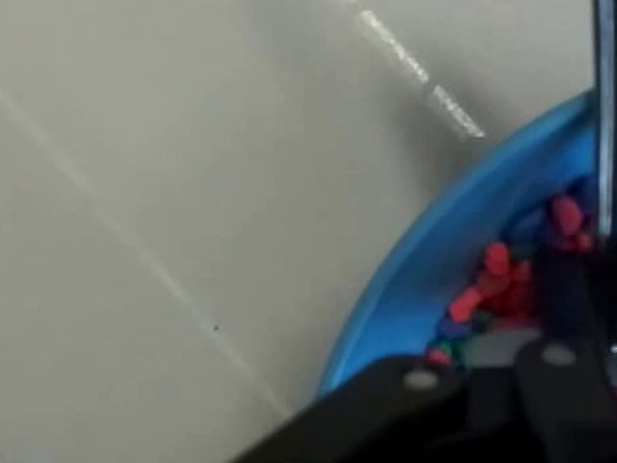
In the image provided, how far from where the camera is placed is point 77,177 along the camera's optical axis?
24.4 cm

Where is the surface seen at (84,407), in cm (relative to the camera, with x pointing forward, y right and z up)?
(24.6, -5.4, -4.3)

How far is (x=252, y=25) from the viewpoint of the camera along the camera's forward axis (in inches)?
9.09

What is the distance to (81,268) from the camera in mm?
245

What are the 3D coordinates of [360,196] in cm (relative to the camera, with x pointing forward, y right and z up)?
(22.6, 1.2, 0.8)

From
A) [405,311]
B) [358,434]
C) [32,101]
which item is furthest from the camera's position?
[32,101]

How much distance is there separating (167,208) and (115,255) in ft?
0.06

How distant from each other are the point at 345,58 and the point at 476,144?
0.04 metres

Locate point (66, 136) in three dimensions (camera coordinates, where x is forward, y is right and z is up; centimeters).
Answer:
(24.4, -5.8, 2.3)

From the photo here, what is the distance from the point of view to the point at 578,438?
99 millimetres

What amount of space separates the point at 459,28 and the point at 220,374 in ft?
0.33

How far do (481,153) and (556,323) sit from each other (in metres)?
0.09

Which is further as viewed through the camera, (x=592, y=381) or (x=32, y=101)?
(x=32, y=101)

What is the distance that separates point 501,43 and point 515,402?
0.12 m

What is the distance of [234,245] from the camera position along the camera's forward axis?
23.5cm

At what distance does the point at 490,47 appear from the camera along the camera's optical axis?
21.7cm

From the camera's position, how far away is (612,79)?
0.439 feet

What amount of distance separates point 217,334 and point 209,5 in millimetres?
79

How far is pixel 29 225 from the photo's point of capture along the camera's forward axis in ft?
0.81

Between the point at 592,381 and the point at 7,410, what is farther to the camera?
the point at 7,410

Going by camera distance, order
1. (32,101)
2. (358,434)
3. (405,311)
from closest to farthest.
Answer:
(358,434) → (405,311) → (32,101)

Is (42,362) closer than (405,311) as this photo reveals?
No

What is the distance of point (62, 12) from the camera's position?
0.24m
